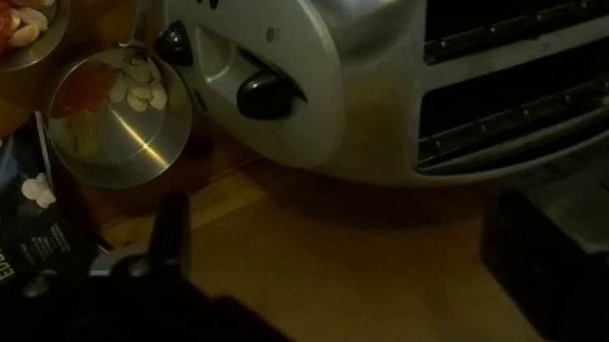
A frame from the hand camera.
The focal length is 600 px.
Of pixel column 134, row 65 and pixel column 527, row 53, which sits deeper in the scene? Answer in a sentence. -> Comparing pixel column 527, row 53 and pixel column 134, row 65, the more distant object is pixel column 134, row 65.
Check whether the distance from the camera to pixel column 266, row 11 is below 9.9 cm. -> Nope
Quick one: depth of pixel column 317, row 27 in cm? Tell me briefly. -> Pixel column 317, row 27 is at a depth of 23.0 cm.
camera to pixel column 607, row 252 longer than camera to pixel column 183, row 181? -> Nope
What's the range from the camera to pixel column 239, row 79 in cm? Answer in a sentence. -> Along the camera's viewing axis, pixel column 239, row 79 is 28.8 cm out.
